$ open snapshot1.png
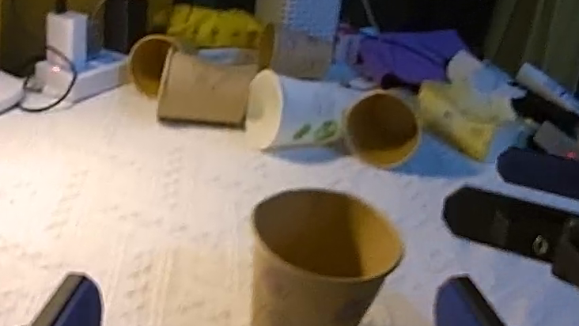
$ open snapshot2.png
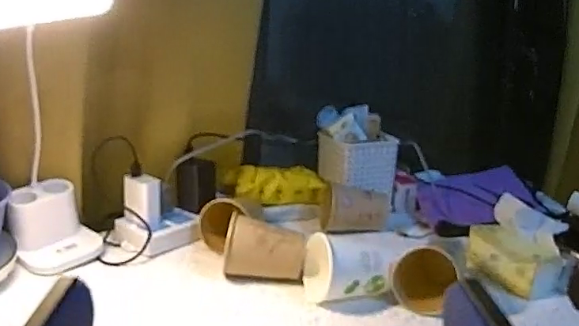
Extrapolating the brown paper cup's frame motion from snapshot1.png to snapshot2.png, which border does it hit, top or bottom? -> Bottom
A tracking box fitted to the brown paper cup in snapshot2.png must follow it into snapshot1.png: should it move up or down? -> Up
